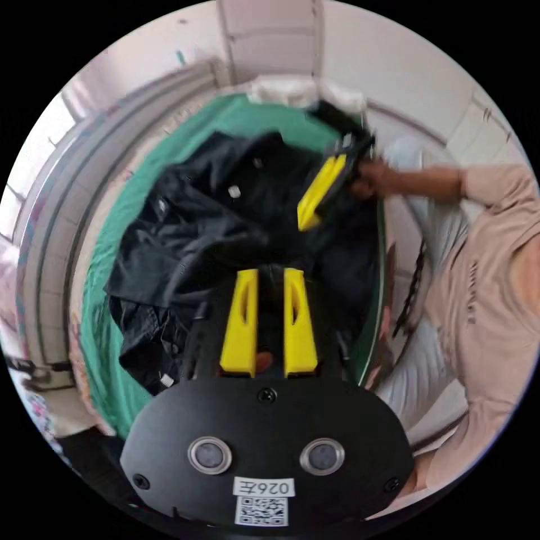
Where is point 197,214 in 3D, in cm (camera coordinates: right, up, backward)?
(-15.8, 12.9, -30.2)

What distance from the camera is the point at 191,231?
291 mm

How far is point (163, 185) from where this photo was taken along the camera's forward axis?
0.954 ft

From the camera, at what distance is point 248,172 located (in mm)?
319

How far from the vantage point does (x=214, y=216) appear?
0.296 m

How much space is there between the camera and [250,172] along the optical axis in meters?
0.319

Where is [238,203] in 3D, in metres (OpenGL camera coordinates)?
(-0.067, 0.145, -0.300)

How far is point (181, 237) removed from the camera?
27.9 cm

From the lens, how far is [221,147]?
34.9 centimetres

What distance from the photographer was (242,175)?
31.8cm

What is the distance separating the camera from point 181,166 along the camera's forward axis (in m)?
0.348

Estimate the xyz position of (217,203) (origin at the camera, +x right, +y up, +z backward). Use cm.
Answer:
(-11.3, 14.7, -29.9)
